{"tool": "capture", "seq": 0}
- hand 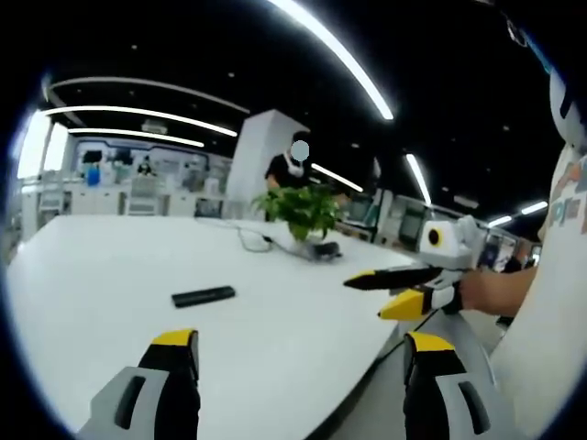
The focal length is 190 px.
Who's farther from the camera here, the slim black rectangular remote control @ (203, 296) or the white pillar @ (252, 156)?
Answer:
The white pillar
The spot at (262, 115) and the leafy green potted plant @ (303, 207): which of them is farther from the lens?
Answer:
The spot at (262, 115)
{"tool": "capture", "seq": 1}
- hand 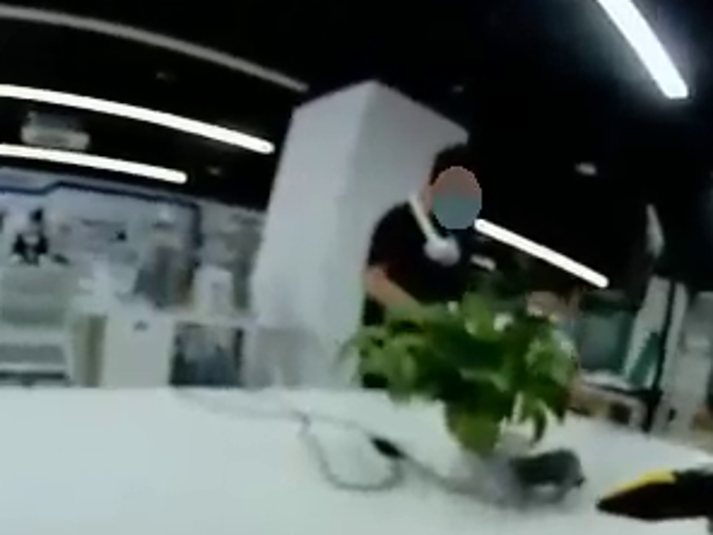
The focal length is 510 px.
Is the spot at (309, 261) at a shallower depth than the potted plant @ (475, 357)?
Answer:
No
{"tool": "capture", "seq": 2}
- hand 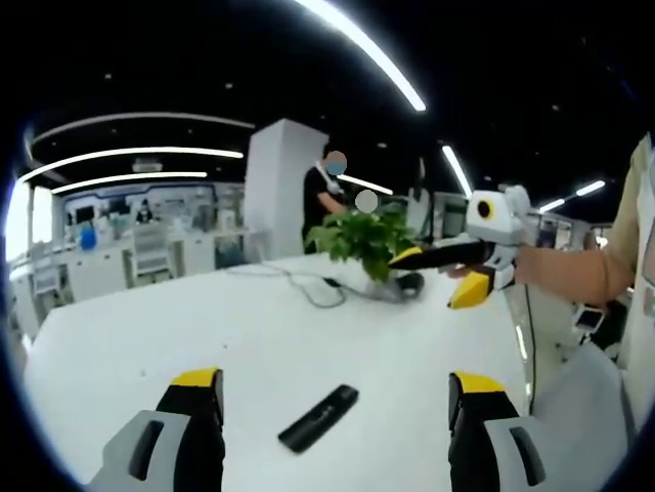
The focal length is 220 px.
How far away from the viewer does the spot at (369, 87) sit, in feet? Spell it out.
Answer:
Eight feet
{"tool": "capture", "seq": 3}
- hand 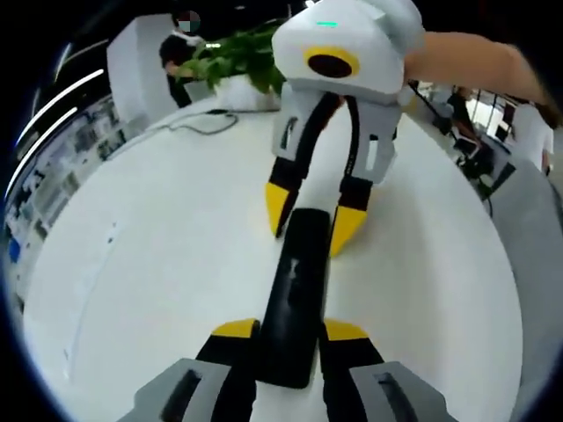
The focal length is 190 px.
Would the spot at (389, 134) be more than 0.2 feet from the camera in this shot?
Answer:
Yes
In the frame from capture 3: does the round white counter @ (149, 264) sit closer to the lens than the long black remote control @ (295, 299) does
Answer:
No
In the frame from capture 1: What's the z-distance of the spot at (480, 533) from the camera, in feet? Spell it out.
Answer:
Two feet
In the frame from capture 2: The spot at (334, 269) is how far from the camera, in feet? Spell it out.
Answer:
Four feet
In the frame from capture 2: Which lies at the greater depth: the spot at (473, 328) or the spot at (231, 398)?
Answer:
The spot at (473, 328)
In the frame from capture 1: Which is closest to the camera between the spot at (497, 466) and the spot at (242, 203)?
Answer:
The spot at (497, 466)
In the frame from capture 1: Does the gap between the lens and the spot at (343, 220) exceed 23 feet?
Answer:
No
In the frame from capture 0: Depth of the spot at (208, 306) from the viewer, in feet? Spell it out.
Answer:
One foot
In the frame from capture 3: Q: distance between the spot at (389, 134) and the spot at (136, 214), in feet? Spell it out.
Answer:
One foot
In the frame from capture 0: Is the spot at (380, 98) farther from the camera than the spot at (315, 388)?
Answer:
Yes
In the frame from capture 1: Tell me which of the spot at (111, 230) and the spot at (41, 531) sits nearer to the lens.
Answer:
The spot at (41, 531)
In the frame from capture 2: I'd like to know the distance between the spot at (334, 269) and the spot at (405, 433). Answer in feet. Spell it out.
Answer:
Three feet
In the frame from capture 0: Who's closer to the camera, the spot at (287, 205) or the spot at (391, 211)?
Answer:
The spot at (287, 205)
